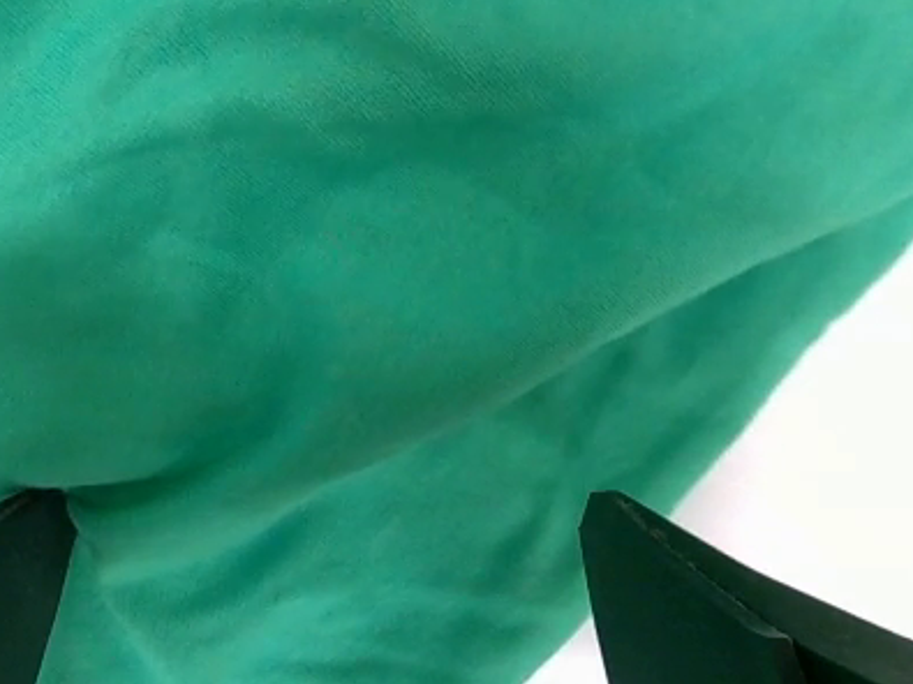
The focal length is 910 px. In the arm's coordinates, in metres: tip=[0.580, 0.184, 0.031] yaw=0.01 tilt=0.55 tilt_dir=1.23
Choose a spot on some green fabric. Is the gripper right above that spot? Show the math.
Green fabric: pixel (320, 206)
Going straight down, the gripper lands at: (320, 501)
Offset right in the image ≈ 0.000 m
Offset up in the image ≈ 0.049 m
Image right, in the arm's axes = (cos(yaw), sin(yaw)) = (cos(0.01), sin(0.01)) = (1.000, 0.010)
Image up, in the arm's axes = (-sin(yaw), cos(yaw)) = (-0.010, 1.000)
Move = offset right × image right + offset up × image up = 0.000 × (1.000, 0.010) + 0.049 × (-0.010, 1.000) = (0.000, 0.049) m
Target = tip + move = (0.580, 0.184) + (0.000, 0.049) = (0.580, 0.233) m
Length of the move = √(0.000² + 0.049²) = 0.049 m
Lined up (within 0.02 m)? 0.049 ≥ 0.02, so no
